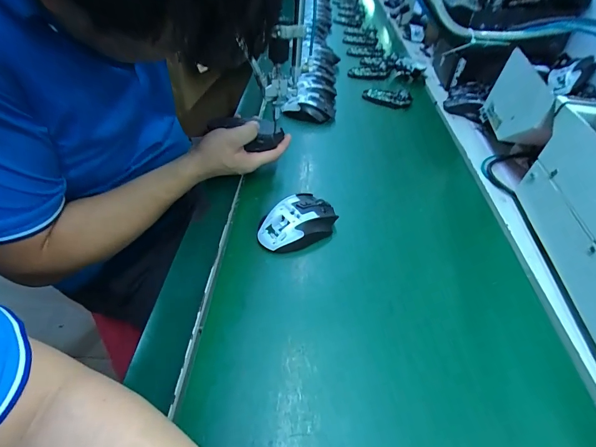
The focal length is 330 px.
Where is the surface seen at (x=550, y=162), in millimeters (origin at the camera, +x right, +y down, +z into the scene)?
(355, -85, 459)

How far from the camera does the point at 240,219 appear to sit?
0.492m

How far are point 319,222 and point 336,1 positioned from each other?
5.382 feet

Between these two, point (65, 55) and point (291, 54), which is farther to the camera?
point (291, 54)

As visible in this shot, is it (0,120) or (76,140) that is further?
(76,140)

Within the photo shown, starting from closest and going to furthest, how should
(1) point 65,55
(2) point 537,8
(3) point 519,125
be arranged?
(1) point 65,55 → (3) point 519,125 → (2) point 537,8

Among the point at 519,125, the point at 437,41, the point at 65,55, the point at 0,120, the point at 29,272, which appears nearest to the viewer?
the point at 0,120

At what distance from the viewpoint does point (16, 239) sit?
0.370 meters

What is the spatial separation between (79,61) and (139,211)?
186 millimetres

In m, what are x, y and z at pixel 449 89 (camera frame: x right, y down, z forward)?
(0.393, -0.347, 0.845)

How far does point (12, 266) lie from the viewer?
385mm

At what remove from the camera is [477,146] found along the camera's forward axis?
0.670 metres

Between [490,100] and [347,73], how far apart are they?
1.304ft

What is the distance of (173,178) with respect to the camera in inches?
17.97

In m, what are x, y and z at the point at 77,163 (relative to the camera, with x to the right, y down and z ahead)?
(-0.293, -0.079, 0.434)

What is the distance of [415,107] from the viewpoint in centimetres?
78.4

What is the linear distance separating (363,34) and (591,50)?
707 millimetres

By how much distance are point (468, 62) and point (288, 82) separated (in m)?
0.560

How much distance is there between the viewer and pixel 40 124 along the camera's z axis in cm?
35.1

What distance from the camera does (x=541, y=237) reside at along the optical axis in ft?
1.458

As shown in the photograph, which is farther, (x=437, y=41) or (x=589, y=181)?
(x=437, y=41)

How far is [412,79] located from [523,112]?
0.441 meters

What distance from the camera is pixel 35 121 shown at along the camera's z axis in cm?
34.3
